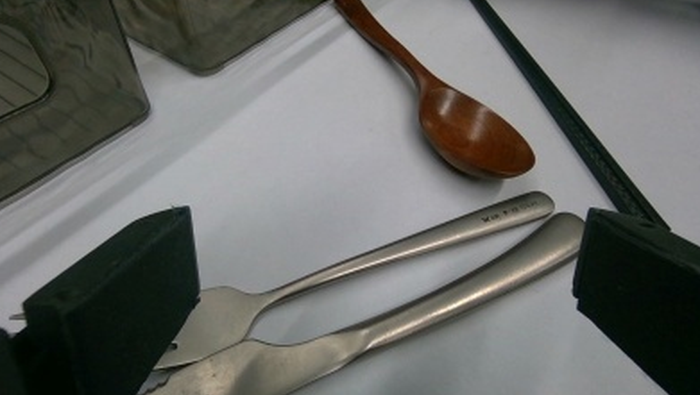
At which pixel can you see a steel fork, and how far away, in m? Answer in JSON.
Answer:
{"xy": [375, 258], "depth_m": 0.147}

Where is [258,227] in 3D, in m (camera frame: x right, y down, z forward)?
(-0.036, 0.012, 0.154)

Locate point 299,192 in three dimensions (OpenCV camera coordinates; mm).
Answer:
(-21, -2, 167)

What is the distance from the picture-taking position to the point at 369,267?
0.145 m

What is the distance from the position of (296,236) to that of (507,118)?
13.3 centimetres

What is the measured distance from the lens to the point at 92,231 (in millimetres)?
147

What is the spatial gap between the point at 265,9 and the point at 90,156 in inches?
4.77

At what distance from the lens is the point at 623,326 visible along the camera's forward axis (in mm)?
74

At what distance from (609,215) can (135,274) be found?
91 mm

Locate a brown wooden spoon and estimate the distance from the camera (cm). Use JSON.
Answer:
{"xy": [468, 133], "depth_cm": 17.5}

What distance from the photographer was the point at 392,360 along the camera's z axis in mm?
125

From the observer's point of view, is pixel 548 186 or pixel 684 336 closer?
pixel 684 336

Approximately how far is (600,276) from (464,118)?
0.115 m

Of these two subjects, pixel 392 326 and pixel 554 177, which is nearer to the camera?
pixel 392 326

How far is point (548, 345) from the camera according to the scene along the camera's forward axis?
0.434 feet

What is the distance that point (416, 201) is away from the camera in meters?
0.168

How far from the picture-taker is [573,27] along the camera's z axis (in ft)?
0.909

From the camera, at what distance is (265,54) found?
22.6cm

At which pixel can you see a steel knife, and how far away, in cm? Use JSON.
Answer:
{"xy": [401, 315], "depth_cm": 13.2}

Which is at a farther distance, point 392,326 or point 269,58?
point 269,58
